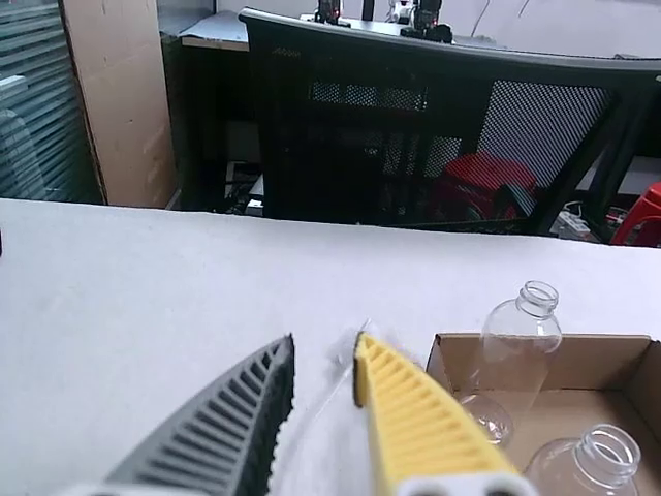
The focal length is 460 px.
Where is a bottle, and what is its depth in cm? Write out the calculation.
Location: (522, 336)
Opposite edges: (479, 346), (546, 374)
Size in pixels = √((546 − 479)² + (374 − 346)²) = 73 px
True size ≈ 4.2 cm
Depth = focal length × true size ÷ size in pixels = 460 × 4.2 ÷ 73 = 26.5 cm
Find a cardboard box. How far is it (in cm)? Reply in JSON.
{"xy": [604, 377], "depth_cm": 34.8}
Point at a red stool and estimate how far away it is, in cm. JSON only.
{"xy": [646, 211], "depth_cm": 174.9}
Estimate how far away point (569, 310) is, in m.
0.45
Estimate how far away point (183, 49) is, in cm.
168.4
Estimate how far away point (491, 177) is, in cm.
67.2
